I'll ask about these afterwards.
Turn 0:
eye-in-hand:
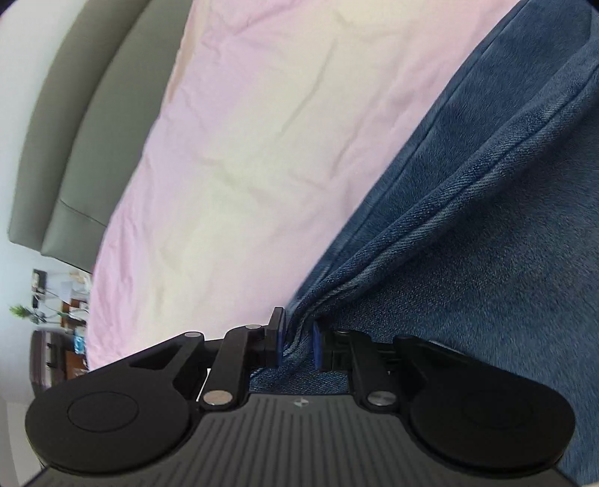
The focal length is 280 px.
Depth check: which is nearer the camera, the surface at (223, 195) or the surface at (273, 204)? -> surface at (273, 204)
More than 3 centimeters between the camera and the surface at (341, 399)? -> yes
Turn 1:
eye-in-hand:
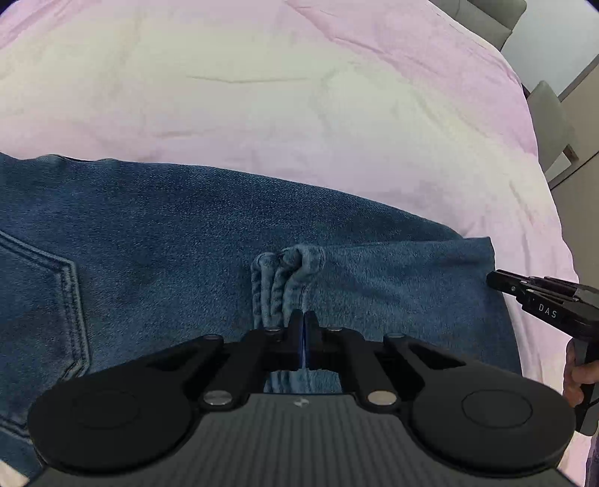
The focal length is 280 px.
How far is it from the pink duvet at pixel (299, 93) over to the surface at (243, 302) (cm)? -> 25.7
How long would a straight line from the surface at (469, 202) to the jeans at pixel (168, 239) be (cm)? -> 38.0
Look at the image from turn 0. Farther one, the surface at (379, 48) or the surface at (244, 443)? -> surface at (379, 48)
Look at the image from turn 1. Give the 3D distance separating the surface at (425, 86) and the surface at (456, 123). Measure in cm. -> 10.1
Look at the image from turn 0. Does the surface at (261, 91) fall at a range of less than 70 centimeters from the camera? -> yes
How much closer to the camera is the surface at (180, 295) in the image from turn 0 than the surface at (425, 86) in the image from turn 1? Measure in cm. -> 16.2
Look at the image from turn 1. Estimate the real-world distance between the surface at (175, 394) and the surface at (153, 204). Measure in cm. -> 15.8
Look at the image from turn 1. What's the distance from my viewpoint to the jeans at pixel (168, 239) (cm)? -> 17.8
